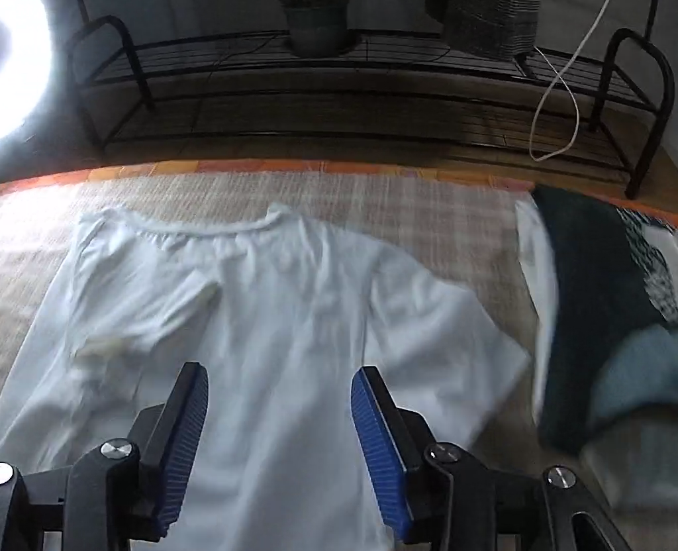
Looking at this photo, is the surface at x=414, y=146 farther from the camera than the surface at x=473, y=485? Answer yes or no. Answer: Yes.
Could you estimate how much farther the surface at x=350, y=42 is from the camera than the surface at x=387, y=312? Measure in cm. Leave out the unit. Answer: 54.5
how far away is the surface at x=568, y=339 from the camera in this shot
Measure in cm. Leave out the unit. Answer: 20.1
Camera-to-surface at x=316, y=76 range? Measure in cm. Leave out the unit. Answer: 112.0
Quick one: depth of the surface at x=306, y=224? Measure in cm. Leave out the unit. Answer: 31.8
